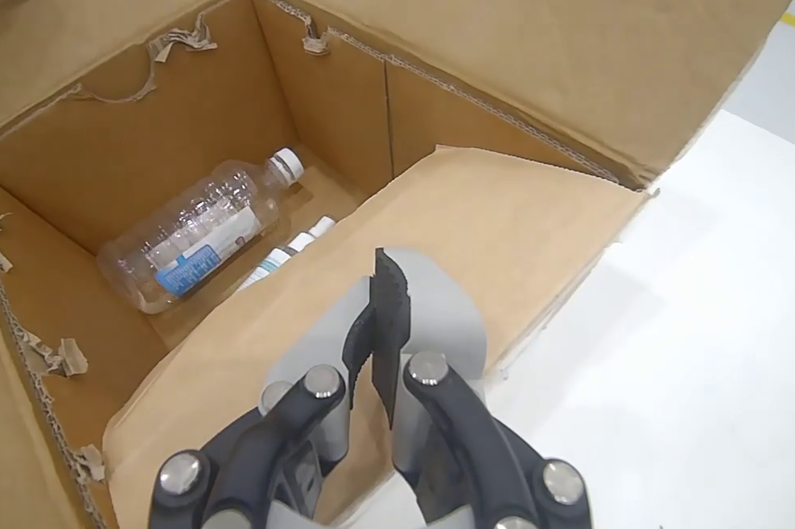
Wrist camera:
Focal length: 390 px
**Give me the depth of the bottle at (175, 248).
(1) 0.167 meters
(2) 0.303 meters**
(2) 0.303 meters

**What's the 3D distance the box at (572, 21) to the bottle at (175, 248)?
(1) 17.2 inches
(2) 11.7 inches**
(2) 11.7 inches

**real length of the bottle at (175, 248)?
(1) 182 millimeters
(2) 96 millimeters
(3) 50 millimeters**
(1) 182 millimeters

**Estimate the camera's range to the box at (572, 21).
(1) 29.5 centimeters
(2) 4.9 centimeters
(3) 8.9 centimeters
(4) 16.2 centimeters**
(4) 16.2 centimeters

